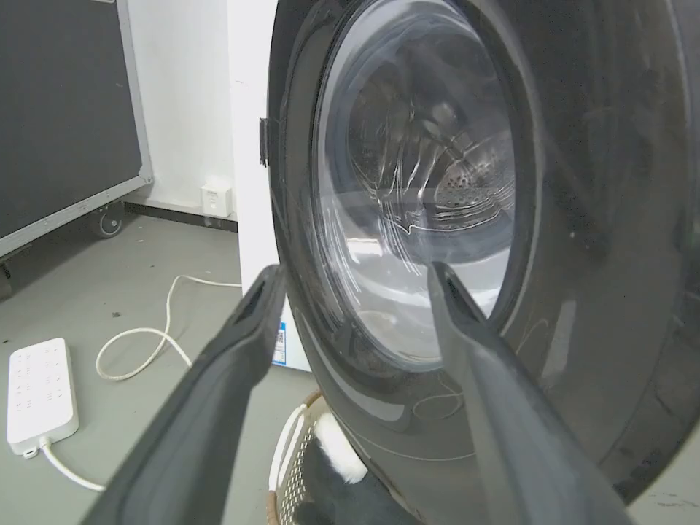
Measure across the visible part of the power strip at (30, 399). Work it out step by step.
Physical span ≈ 10.5 cm
Opposite edges: (7, 403), (73, 393)
Span in the image = sqrt((73 - 7)^2 + (403 - 393)^2) = 67 px
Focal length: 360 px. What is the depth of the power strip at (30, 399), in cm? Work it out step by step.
Distance from the camera = focal length * physical span / span in the image = 360 * 10.5 / 67 = 56.4 cm
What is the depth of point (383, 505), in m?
0.425
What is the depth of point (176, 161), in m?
1.158
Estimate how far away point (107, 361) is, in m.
0.703
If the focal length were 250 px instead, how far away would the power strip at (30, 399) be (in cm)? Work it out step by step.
Distance from the camera = focal length * physical span / span in the image = 250 * 10.5 / 67 = 39.2 cm
